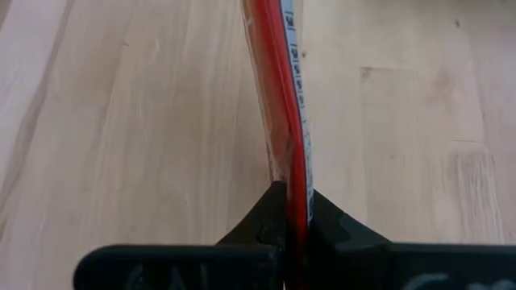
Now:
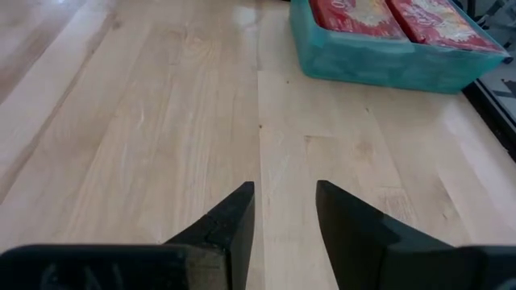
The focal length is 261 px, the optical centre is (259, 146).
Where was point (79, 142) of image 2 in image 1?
[90, 81]
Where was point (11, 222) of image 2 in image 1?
[41, 175]
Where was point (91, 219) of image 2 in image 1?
[115, 174]
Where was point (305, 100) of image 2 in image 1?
[368, 11]
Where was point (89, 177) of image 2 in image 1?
[107, 125]
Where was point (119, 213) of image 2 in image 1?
[143, 167]
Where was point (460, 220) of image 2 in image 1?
out of view
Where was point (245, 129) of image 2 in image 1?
hidden
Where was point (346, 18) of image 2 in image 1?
out of view
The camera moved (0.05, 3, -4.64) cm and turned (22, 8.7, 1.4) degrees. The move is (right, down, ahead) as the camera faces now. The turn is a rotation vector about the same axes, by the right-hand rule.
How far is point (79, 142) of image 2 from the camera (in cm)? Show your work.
In image 1: (90, 81)
Lens distortion: small
With the camera's turn undone = (90, 81) rotated by (-22, -8.7, -1.4) degrees = (31, 186)
Parallax in x = 31 − 79 = -48 px
Pixels from centre = 31 − 259 = -228 px
Depth = (focal length × move right − pixels from centre × move ahead) / parallax = (261 × 0.05 − (-228) × (-4.64)) / (-48) = (13.05 − 1057.92) / (-48) = -1044.87 / (-48) = 21.8 cm
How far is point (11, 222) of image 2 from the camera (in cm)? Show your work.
In image 1: (41, 175)
Lens distortion: small
With the camera's turn undone = (41, 175) rotated by (-22, -8.7, -1.4) degrees = (-77, 311)
Parallax in y = 311 − 222 = 89 px
Pixels from centre = 311 − 146 = 165 px
Depth = (focal length × move down − pixels from centre × move ahead) / parallax = (261 × 3 − 165 × (-4.64)) / 89 = (783 − (-765.6)) / 89 = 1548.6 / 89 = 17.4 cm
